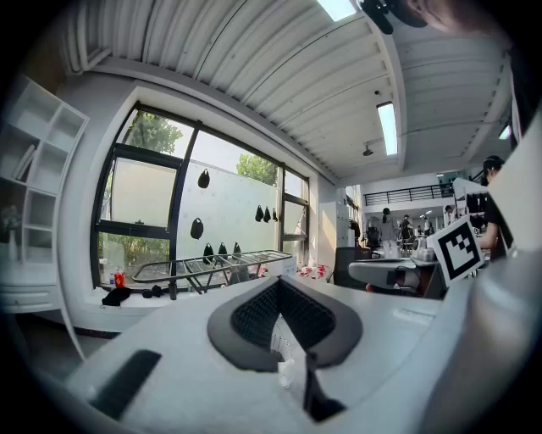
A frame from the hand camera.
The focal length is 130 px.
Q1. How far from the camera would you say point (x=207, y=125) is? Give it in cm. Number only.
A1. 146

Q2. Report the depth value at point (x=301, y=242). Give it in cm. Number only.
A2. 301

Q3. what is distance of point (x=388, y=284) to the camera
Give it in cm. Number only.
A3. 13

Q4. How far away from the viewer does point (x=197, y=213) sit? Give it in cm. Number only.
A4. 143

